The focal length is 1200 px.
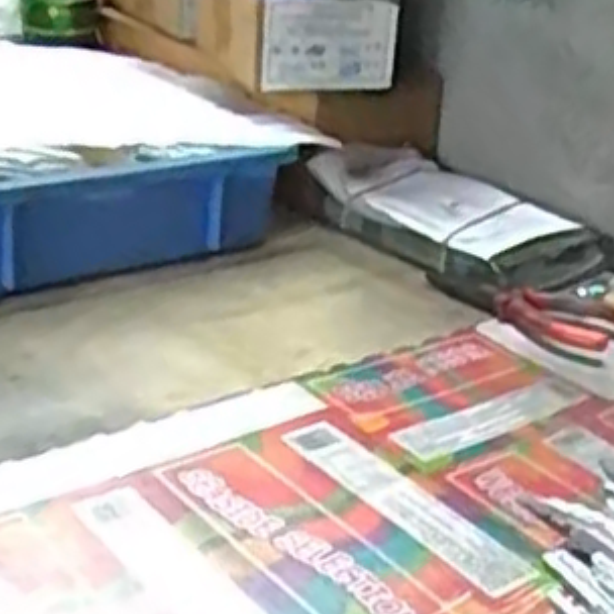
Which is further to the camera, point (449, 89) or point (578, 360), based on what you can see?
point (449, 89)

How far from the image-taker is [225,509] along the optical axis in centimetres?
55.5

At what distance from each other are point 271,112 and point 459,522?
41.0 cm

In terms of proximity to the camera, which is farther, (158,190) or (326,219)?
(326,219)

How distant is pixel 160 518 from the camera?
54.3 cm

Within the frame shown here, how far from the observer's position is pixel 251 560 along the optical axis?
526 mm

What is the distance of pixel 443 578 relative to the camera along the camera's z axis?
0.519 meters

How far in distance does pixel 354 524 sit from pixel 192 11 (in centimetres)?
53.3

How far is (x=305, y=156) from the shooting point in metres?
0.845

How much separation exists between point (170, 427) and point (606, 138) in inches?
16.19

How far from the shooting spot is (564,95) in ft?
2.935

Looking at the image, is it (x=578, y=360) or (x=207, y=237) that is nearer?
(x=578, y=360)

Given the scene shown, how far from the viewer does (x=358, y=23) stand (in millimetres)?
859

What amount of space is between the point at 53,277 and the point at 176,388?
16.1 centimetres

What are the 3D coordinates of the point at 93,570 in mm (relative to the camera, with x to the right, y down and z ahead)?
(-86, 107, 506)

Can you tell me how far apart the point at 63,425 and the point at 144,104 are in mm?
357

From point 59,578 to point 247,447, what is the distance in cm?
13.2

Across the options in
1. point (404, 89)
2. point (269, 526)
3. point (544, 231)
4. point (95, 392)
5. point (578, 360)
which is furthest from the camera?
point (404, 89)

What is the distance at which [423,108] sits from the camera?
3.003ft

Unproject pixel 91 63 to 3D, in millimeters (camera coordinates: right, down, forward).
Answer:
(-173, -197, 977)

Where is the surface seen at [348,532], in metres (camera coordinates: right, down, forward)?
(0.019, 0.100, 0.544)

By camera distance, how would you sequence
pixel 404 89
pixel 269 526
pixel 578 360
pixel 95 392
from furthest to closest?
1. pixel 404 89
2. pixel 578 360
3. pixel 95 392
4. pixel 269 526

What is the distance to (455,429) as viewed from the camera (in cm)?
63.3
